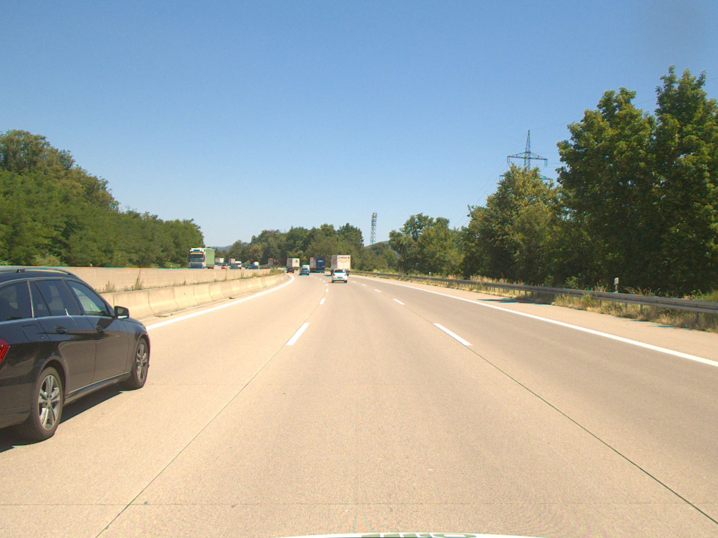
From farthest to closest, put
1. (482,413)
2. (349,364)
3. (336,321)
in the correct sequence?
(336,321) > (349,364) > (482,413)

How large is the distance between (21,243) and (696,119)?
60.2 metres

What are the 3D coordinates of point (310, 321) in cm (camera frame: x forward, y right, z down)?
(2161, -145, 150)

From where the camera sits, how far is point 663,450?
20.1 feet

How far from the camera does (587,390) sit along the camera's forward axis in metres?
9.25

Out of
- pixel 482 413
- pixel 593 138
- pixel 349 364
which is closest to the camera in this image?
pixel 482 413

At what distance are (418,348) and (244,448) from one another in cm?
837

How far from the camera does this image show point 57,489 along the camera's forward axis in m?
5.16

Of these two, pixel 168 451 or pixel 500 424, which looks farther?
pixel 500 424

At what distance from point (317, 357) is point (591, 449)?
7.07 meters

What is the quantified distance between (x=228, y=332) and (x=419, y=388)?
953 centimetres

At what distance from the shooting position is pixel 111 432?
22.6 ft

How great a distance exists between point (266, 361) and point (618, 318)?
14.8 m

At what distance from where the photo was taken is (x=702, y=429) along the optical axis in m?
6.98

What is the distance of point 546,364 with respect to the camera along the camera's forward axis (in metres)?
11.9

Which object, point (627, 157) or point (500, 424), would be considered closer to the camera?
point (500, 424)

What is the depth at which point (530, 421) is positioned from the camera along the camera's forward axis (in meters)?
7.53

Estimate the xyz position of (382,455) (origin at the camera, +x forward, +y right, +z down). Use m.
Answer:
(6.08, 0.20, 1.49)

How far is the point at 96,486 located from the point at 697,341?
14164 mm

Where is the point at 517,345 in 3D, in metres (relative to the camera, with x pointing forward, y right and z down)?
(14.81, 3.26, 1.51)

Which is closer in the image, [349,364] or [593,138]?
[349,364]

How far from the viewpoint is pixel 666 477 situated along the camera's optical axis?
5.37 metres

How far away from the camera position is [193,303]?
29704 mm
